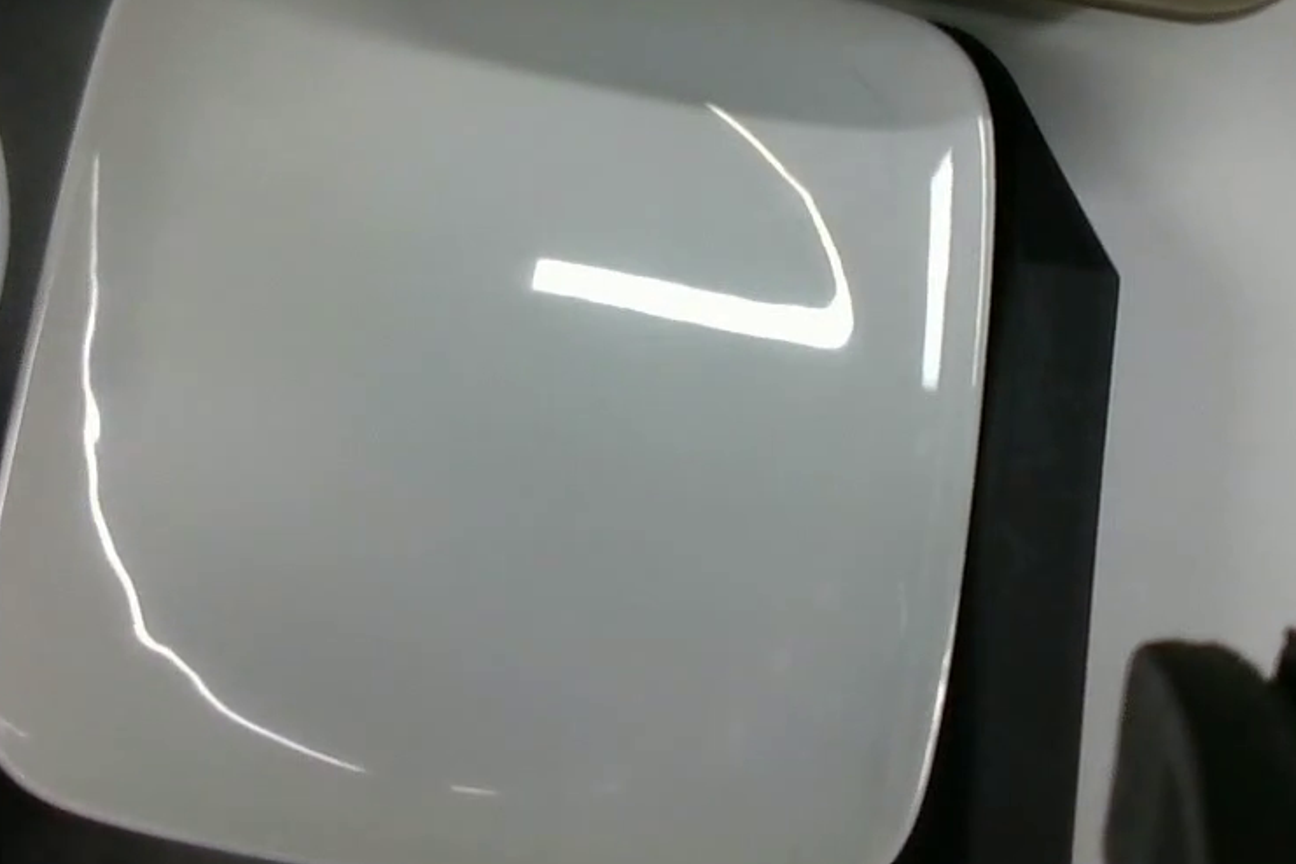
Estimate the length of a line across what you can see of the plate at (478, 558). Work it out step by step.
Actual size ≈ 23.2 cm
Edge pixels: (33, 349), (969, 488)
Size in the image = √((969 − 33)² + (488 − 349)²) = 946 px
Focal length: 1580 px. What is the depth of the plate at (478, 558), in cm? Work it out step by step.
Depth = focal length × actual size / size in the image = 1580 × 23.2 / 946 = 38.7 cm
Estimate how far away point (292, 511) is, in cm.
39.3
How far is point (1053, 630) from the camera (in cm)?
38.2
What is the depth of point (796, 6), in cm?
41.5
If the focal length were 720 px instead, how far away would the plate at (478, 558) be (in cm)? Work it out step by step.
Depth = focal length × actual size / size in the image = 720 × 23.2 / 946 = 17.7 cm
